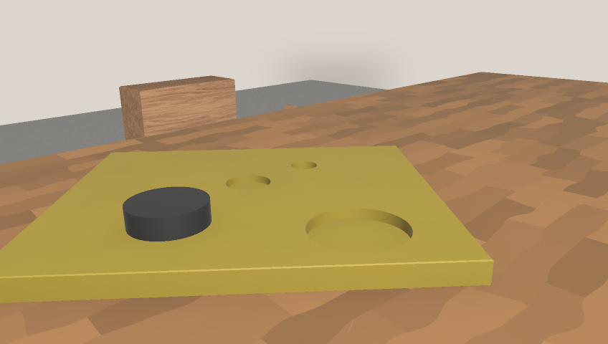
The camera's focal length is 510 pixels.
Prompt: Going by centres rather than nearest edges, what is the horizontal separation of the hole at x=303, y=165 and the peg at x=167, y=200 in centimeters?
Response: 11.2 cm

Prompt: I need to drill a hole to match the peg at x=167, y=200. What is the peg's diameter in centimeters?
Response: 4.0 cm

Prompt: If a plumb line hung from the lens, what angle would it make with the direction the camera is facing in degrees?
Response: 72 degrees

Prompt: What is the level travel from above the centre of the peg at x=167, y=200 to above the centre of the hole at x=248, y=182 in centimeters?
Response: 6.7 cm

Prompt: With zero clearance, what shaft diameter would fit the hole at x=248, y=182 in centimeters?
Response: 2.6 cm

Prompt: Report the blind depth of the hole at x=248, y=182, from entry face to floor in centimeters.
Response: 0.4 cm

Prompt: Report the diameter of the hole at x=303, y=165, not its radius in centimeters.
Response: 1.7 cm

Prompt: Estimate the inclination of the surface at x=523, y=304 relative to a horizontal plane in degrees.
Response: 0 degrees

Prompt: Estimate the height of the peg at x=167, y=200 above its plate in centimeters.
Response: 1.2 cm

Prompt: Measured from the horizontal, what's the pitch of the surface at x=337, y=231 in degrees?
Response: 0 degrees

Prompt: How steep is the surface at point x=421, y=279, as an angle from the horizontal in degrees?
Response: 90 degrees

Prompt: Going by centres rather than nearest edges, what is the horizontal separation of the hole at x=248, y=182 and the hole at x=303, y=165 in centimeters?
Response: 4.7 cm

